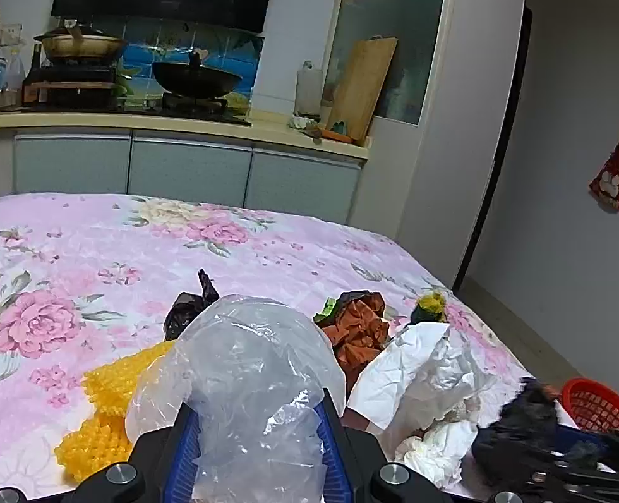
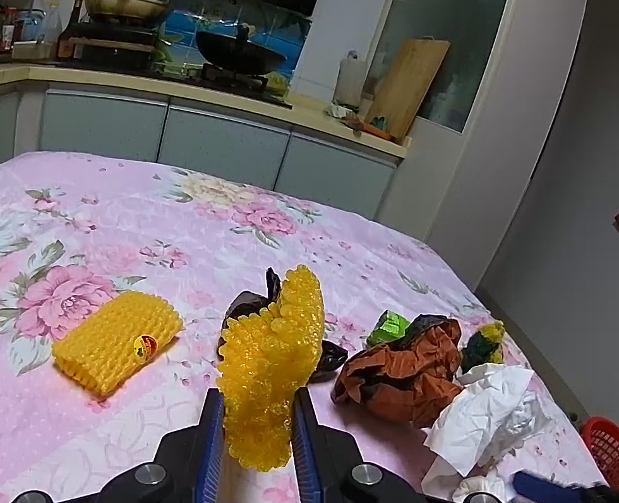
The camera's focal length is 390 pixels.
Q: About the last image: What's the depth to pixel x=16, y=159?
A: Maybe 37.6 cm.
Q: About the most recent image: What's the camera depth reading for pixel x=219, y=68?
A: About 121.8 cm from the camera.
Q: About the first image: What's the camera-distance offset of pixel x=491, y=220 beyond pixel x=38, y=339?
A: That's about 220.4 cm.
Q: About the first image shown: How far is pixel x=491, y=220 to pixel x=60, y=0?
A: Looks like 264.0 cm.
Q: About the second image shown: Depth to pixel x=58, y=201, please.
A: The depth is 32.4 cm.
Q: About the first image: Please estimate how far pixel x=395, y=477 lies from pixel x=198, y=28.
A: I'd say 172.1 cm.
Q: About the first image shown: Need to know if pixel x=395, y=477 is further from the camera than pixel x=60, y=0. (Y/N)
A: N
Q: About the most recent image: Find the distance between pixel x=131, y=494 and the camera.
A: About 5.7 cm from the camera.
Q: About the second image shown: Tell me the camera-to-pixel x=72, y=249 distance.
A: Around 27.0 cm.
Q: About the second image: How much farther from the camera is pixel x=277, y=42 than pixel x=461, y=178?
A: Pixel x=277, y=42 is farther by 43.6 cm.
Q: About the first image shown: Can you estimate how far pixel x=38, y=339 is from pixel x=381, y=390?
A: Around 23.0 cm.
